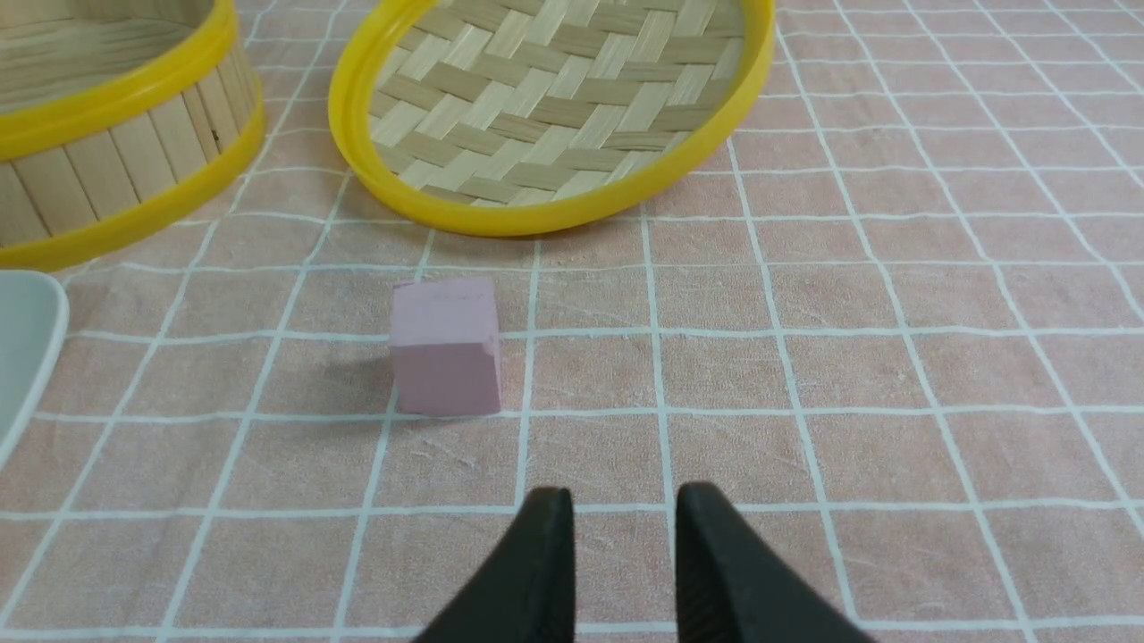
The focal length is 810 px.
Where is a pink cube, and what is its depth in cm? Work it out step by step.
Position in the image: (442, 318)
Edge pixels: (441, 282), (448, 415)
Apparent size = sqrt((448 - 441)^2 + (415 - 282)^2) = 133 px
Real size: about 4.6 cm
Depth = focal length * real size / apparent size = 810 * 4.6 / 133 = 28.0 cm
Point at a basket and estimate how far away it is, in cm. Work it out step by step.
Position in the image: (525, 110)
Edge pixels: (330, 118), (742, 118)
Apparent size = 742 - 330 = 412 px
Real size: about 20.3 cm
Depth = focal length * real size / apparent size = 810 * 20.3 / 412 = 39.9 cm
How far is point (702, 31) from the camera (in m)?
0.405
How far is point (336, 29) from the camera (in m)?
0.528
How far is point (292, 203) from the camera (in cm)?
38.0
